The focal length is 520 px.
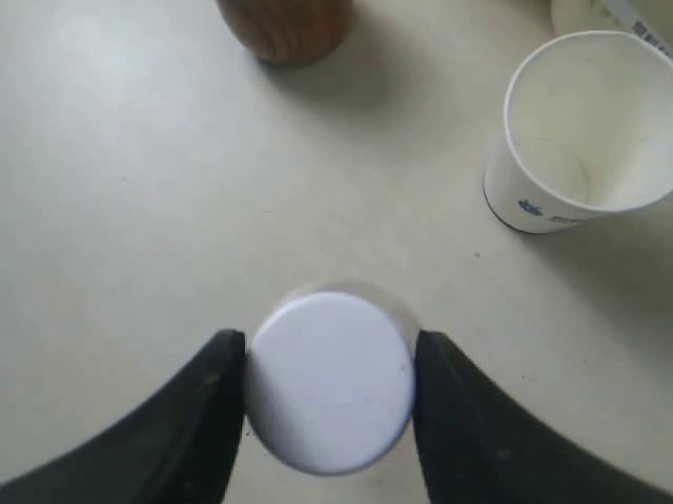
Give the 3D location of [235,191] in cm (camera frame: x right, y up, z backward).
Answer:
(-5.7, 2.2, -29.3)

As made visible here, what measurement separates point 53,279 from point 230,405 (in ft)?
0.763

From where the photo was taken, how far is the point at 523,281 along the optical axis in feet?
0.883

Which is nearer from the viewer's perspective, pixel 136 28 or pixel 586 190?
pixel 586 190

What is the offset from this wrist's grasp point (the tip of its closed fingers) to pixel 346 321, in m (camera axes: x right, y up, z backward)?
(0.003, 0.012, 0.009)

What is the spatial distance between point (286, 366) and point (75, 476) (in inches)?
1.89

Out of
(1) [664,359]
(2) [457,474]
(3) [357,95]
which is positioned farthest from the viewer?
(3) [357,95]

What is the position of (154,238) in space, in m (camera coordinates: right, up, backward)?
(-0.101, -0.005, -0.290)

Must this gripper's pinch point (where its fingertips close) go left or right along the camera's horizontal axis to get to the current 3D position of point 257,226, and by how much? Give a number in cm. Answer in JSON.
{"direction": "left", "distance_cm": 4.3}

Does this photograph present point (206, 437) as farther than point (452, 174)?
No

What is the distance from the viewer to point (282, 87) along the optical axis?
0.306 metres

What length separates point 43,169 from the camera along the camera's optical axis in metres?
0.305

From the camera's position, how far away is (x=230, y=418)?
10.1 centimetres

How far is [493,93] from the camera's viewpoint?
0.295m

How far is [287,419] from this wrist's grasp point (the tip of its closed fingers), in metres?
0.041

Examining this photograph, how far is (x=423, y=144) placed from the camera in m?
0.291

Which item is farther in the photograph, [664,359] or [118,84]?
[118,84]

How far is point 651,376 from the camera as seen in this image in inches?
10.00

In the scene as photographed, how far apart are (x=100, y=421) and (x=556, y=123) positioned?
0.928 feet

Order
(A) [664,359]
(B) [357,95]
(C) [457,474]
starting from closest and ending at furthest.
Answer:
(C) [457,474] → (A) [664,359] → (B) [357,95]

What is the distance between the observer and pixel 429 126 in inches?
11.54

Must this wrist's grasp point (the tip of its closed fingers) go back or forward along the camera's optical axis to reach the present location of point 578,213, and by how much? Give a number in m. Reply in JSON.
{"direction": "forward", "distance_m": 0.083}

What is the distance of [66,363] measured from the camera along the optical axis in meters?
0.278

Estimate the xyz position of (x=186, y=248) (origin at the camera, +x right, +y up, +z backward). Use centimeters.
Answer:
(-8.2, -1.0, -28.7)

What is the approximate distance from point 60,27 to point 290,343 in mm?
309

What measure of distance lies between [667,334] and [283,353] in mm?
230

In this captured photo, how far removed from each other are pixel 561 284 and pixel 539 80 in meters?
0.104
